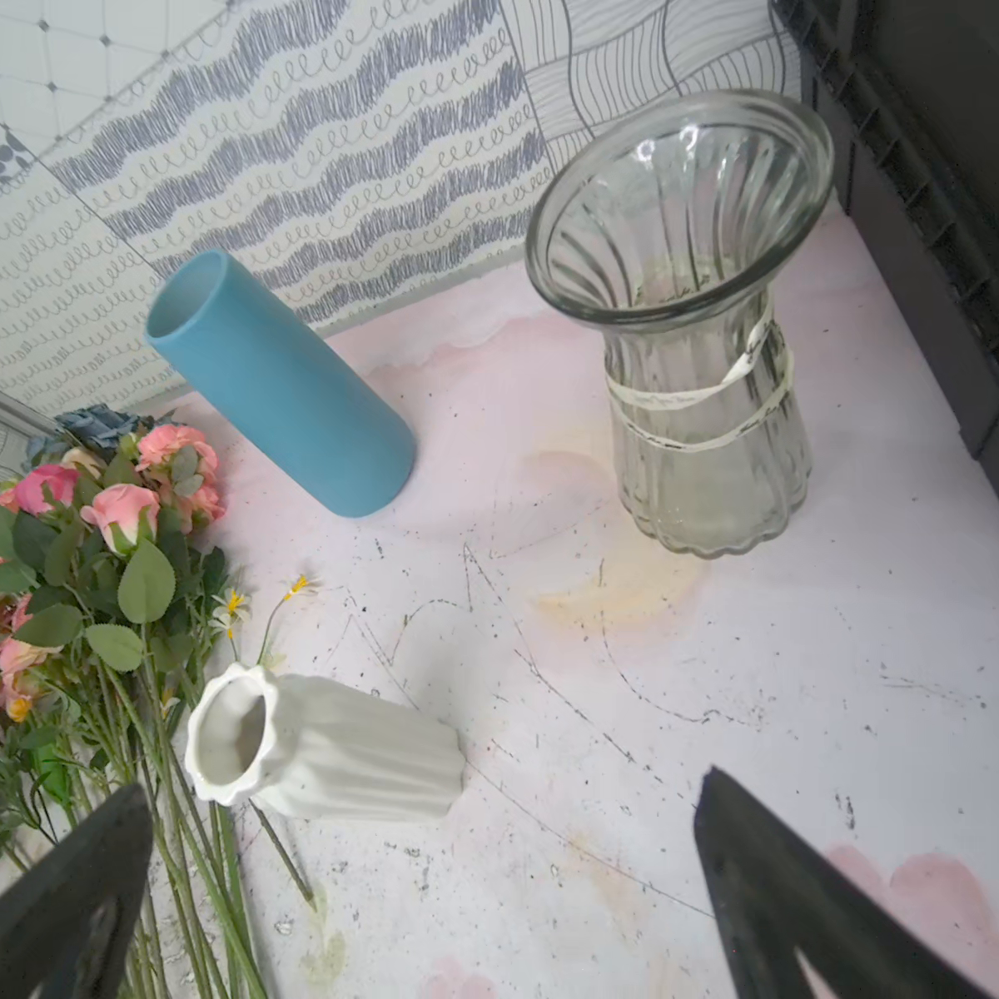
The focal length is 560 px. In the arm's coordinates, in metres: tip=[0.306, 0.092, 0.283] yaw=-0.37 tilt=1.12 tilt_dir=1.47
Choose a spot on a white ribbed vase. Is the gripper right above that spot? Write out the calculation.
White ribbed vase: pixel (300, 743)
Going straight down, the gripper lands at: (662, 863)
Error right in the picture ≈ -0.112 m
Error up in the picture ≈ 0.035 m
Picture right, in the arm's axes = (cos(yaw), sin(yaw)) = (cos(-0.37), sin(-0.37)) = (0.932, -0.362)
Picture up, in the arm's axes = (-sin(yaw), cos(yaw)) = (0.362, 0.932)
Move = error right × picture right + error up × picture up = -0.112 × (0.932, -0.362) + 0.035 × (0.362, 0.932) = (-0.092, 0.073) m
Target = tip + move = (0.306, 0.092) + (-0.092, 0.073) = (0.214, 0.165) m
Distance to move = √((-0.092)² + 0.073²) = 0.117 m
Lined up (within 0.02 m)? 0.117 ≥ 0.02, so no
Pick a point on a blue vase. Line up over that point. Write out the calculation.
Blue vase: pixel (239, 345)
Going straight down, the gripper lands at: (662, 863)
Error right in the picture ≈ -0.162 m
Error up in the picture ≈ 0.245 m
Picture right, in the arm's axes = (cos(yaw), sin(yaw)) = (cos(-0.37), sin(-0.37)) = (0.932, -0.362)
Picture up, in the arm's axes = (-sin(yaw), cos(yaw)) = (0.362, 0.932)
Move = error right × picture right + error up × picture up = -0.162 × (0.932, -0.362) + 0.245 × (0.362, 0.932) = (-0.062, 0.287) m
Target = tip + move = (0.306, 0.092) + (-0.062, 0.287) = (0.244, 0.379) m
Distance to move = √((-0.062)² + 0.287²) = 0.294 m
Lined up before the move (within 0.02 m)? 0.294 ≥ 0.02, so no
